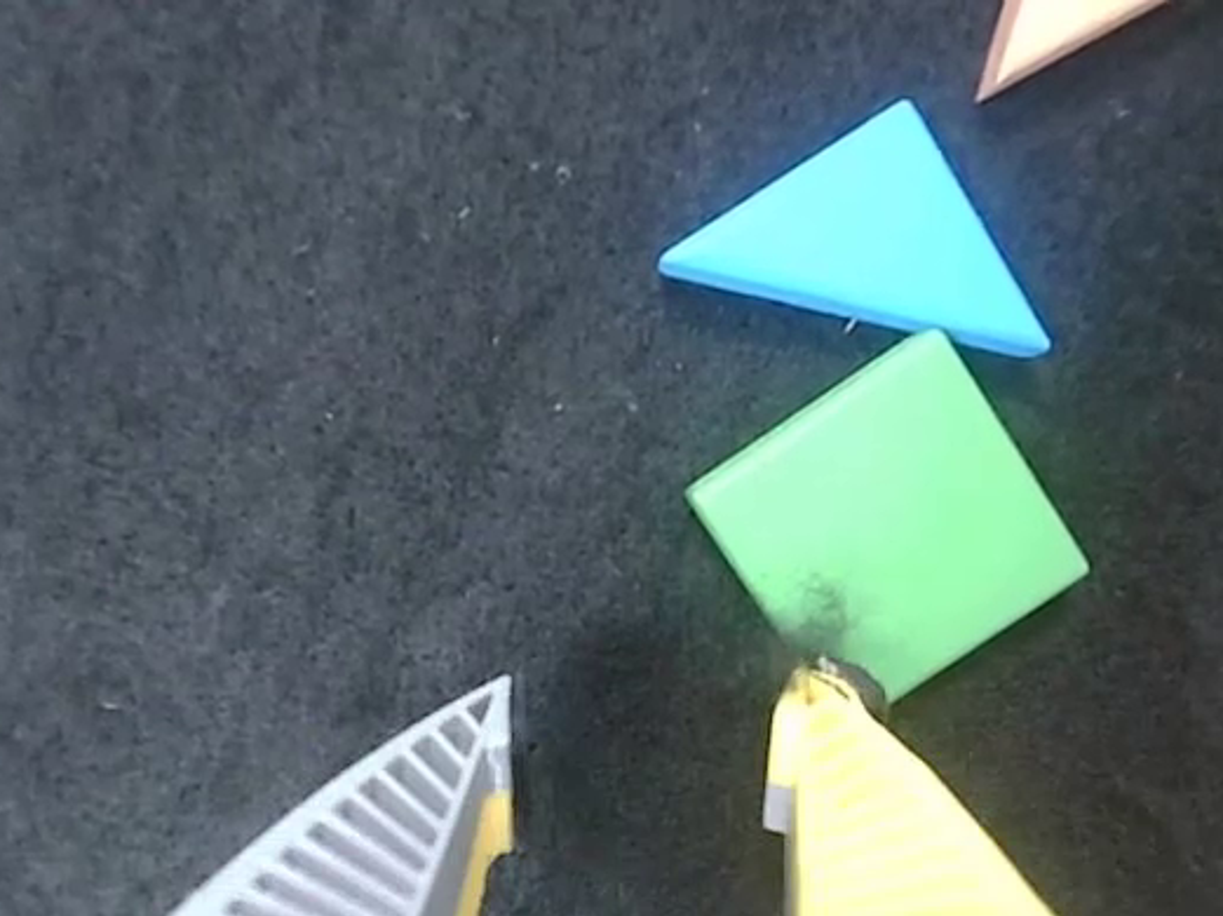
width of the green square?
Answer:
approx. 4 cm
